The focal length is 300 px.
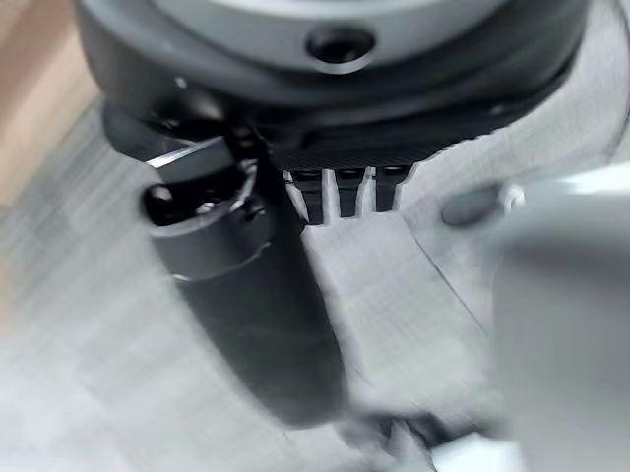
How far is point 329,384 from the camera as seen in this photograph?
9.2 cm

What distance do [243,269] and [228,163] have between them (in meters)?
0.02

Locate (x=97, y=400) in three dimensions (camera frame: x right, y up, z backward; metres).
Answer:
(-0.703, -0.504, -0.970)

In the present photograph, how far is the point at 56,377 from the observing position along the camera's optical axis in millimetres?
1040

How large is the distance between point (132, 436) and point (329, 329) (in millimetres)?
1160

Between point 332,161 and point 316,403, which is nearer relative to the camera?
point 332,161

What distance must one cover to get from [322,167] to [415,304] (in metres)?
0.60

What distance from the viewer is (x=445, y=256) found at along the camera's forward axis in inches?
23.24

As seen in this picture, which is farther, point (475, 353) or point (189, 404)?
point (189, 404)

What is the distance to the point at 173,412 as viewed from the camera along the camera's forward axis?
86.2 cm

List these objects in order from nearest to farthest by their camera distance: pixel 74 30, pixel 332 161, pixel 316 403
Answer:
pixel 332 161, pixel 316 403, pixel 74 30

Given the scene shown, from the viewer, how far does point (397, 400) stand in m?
0.65

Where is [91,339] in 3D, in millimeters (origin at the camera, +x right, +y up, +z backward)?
(-716, -302, -961)

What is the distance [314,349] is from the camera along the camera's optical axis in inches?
3.30

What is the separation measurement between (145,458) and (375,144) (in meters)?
1.21

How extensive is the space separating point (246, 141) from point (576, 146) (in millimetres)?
684

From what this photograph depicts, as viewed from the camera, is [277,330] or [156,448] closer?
[277,330]

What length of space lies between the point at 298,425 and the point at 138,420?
3.551ft

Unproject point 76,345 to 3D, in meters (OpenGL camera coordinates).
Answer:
(-0.788, -0.331, -0.991)

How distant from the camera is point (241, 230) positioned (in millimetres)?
62

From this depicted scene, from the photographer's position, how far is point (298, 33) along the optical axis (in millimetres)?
42

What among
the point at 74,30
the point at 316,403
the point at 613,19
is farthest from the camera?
the point at 74,30

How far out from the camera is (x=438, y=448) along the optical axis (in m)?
0.61
